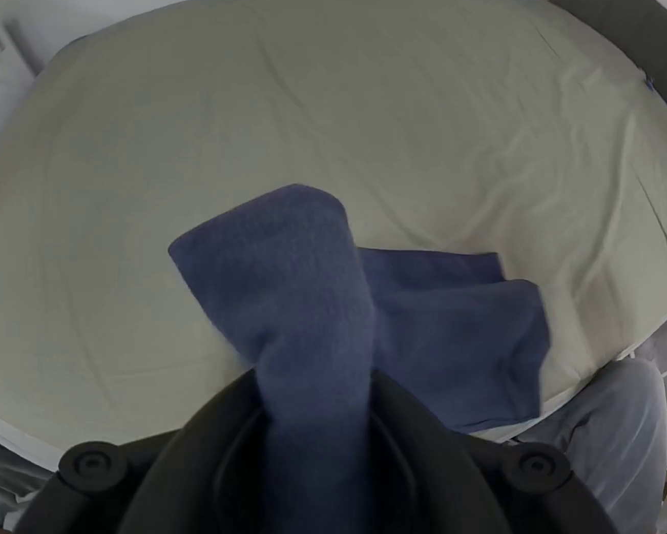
What's the depth of the point at column 549, row 265 in this frame? Report lengths in metres. Round it. Leave out the unit. -> 0.28
What's the depth of the point at column 460, row 204 in this frame? Report lengths in metres. Round it. Leave out the unit. -> 0.30
Between the point at column 202, row 75 and the point at column 352, row 218, what's closest to the camera? -> point at column 352, row 218
distance camera the point at column 350, row 143
Report lengths in metres. Round it. Leave out the unit. -> 0.33
The point at column 141, row 66 and the point at column 200, row 145: which one is nearer to the camera? -> point at column 200, row 145
